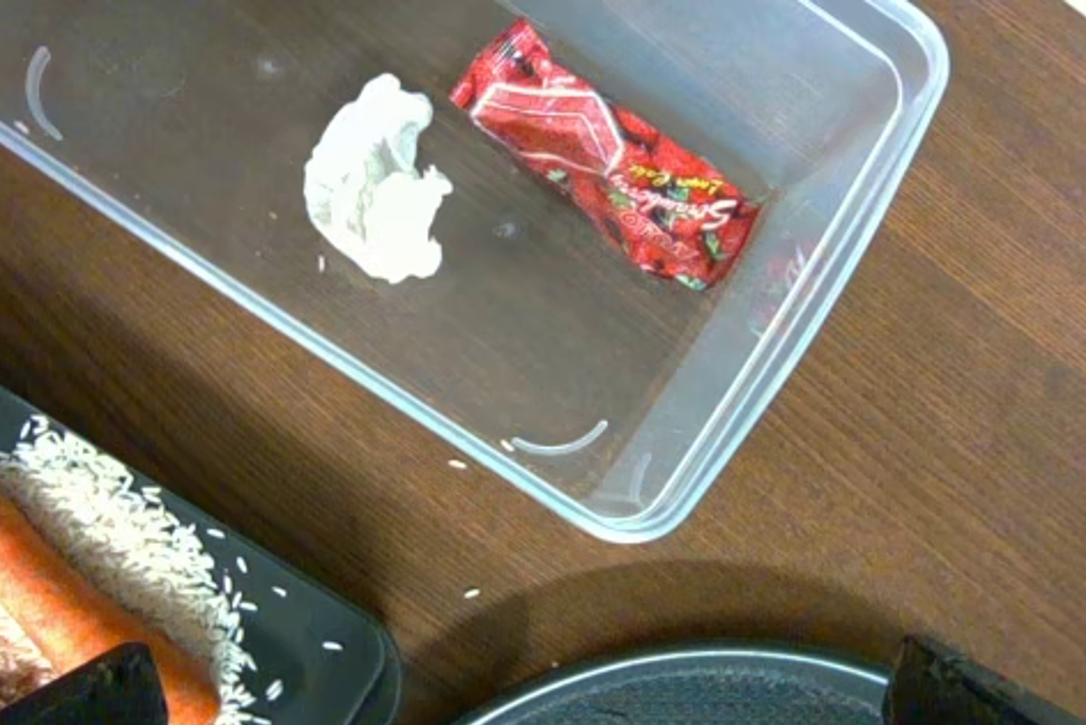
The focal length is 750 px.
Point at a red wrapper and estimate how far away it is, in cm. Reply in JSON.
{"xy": [601, 157], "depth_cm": 30.4}
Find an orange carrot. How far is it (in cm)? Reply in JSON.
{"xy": [58, 594], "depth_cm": 24.9}
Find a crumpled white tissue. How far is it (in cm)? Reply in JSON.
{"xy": [373, 180], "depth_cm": 27.9}
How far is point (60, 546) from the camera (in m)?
0.268
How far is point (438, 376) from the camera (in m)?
0.296
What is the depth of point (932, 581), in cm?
30.4
